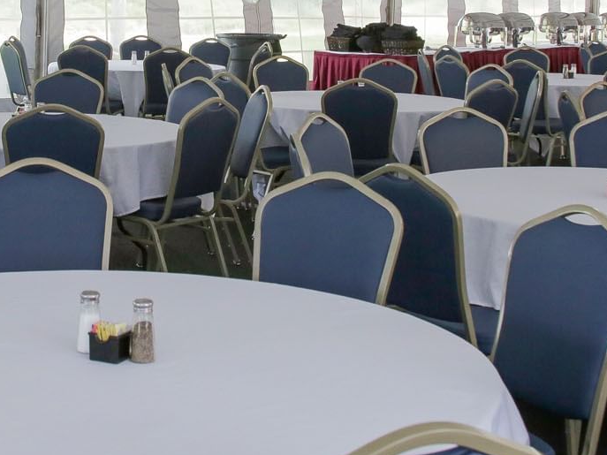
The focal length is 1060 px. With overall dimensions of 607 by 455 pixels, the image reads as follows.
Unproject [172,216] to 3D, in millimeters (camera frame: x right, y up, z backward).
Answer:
(-636, 51, -5117)

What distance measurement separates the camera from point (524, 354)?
2797 mm

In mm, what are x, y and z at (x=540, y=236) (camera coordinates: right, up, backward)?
(604, -20, -2795)

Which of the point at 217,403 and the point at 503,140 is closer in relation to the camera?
the point at 217,403

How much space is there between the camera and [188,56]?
8.93 m

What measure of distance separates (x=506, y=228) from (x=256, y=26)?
10764 millimetres

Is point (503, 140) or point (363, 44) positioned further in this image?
point (363, 44)

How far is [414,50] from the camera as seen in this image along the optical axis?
10929 millimetres

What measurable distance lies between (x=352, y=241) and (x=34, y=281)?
89 cm

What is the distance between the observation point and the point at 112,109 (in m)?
9.63

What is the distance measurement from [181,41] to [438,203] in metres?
10.4

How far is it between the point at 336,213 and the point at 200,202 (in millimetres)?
2272

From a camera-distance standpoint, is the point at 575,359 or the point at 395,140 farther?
the point at 395,140

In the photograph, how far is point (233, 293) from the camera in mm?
2686

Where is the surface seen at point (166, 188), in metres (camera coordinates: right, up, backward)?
(-0.68, 0.19, -5.19)

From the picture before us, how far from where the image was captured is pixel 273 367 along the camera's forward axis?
84.4 inches

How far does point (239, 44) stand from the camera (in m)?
11.4

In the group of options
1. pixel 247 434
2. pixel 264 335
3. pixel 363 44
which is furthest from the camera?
pixel 363 44

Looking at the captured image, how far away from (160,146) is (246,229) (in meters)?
2.11

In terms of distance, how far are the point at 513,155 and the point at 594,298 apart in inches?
301

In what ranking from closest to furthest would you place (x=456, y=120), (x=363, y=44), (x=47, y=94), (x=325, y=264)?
1. (x=325, y=264)
2. (x=456, y=120)
3. (x=47, y=94)
4. (x=363, y=44)

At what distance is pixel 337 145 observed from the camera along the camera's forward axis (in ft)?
14.9

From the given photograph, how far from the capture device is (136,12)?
12547 mm
